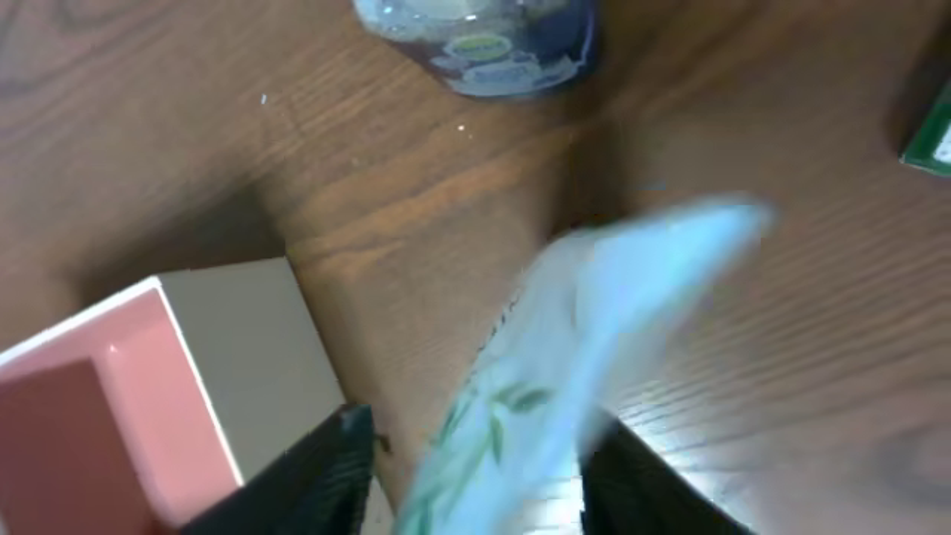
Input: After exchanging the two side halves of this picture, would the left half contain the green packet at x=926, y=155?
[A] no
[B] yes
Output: B
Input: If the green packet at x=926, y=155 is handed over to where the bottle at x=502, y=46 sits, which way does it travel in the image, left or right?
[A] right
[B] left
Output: B
